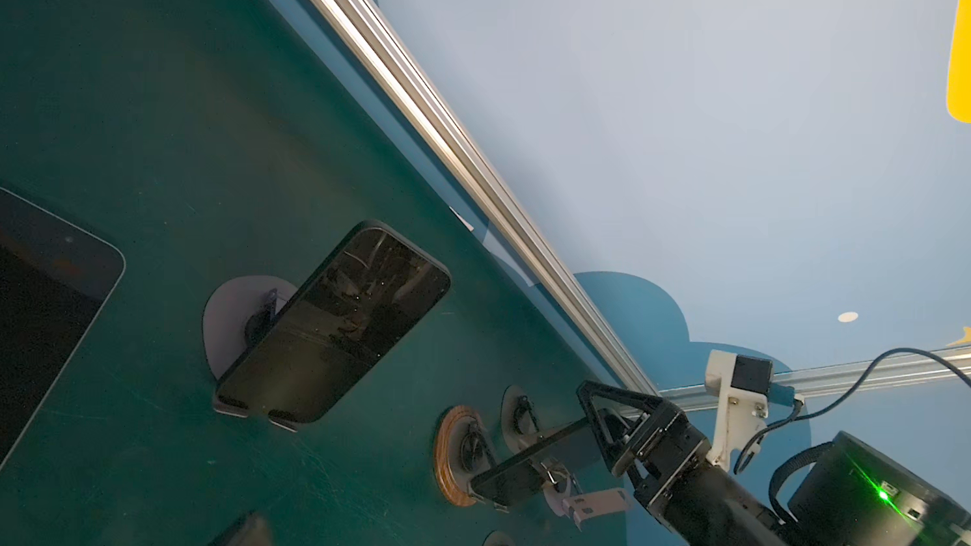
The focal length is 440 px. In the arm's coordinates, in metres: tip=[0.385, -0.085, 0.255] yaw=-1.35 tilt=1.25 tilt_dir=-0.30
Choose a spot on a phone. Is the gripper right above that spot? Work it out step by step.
Phone: pixel (377, 283)
Going straight down, the gripper lands at: (72, 533)
Offset right in the picture ≈ 0.059 m
Offset up in the picture ≈ 0.113 m
Picture right, in the arm's axes = (cos(yaw), sin(yaw)) = (cos(-1.35), sin(-1.35)) = (0.219, -0.976)
Picture up, in the arm's axes = (-sin(yaw), cos(yaw)) = (0.976, 0.219)
Move = offset right × picture right + offset up × picture up = 0.059 × (0.219, -0.976) + 0.113 × (0.976, 0.219) = (0.123, -0.033) m
Target = tip + move = (0.385, -0.085) + (0.123, -0.033) = (0.508, -0.118) m
Length of the move = √(0.123² + (-0.033)²) = 0.127 m
Lined up (within 0.02 m)? 0.127 ≥ 0.02, so no
